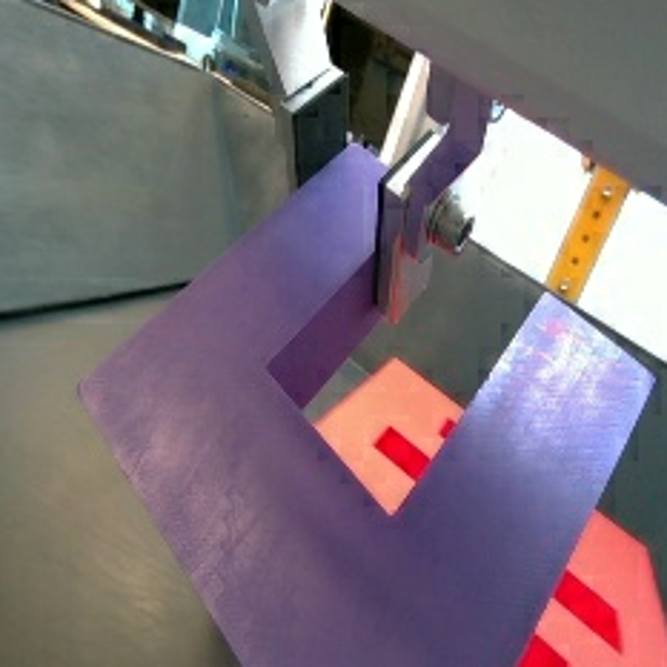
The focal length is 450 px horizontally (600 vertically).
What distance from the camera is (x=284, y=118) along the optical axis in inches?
6.91

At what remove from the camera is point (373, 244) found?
17.2 centimetres

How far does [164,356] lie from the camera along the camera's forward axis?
0.148 m

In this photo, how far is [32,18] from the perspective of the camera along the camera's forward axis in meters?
0.389

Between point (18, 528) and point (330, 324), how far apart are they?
178mm

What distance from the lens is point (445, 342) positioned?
47.8 centimetres

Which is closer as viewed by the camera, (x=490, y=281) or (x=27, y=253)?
(x=27, y=253)

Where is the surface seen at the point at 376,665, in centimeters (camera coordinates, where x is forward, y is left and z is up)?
(10.7, -1.0, -6.1)

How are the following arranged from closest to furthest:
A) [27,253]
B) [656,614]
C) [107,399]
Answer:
[107,399] → [656,614] → [27,253]

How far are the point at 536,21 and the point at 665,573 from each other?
1.520ft

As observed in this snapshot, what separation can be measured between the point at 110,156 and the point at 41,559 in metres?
0.306

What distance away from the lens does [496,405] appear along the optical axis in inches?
5.49

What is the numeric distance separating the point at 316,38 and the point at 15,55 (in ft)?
1.094

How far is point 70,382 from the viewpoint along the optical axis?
0.304m

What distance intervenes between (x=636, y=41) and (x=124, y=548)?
0.256 meters

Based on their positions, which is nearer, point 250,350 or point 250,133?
point 250,350

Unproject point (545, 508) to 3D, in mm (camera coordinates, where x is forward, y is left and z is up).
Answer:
(124, -60, -37)

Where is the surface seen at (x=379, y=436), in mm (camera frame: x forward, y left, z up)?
(307, -31, -53)

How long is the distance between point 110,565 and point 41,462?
0.222 feet

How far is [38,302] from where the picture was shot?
339mm

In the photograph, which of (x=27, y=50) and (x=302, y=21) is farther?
(x=27, y=50)

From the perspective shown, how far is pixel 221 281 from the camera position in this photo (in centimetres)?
16.3

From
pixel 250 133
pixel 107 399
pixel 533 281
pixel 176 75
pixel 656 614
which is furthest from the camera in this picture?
pixel 250 133
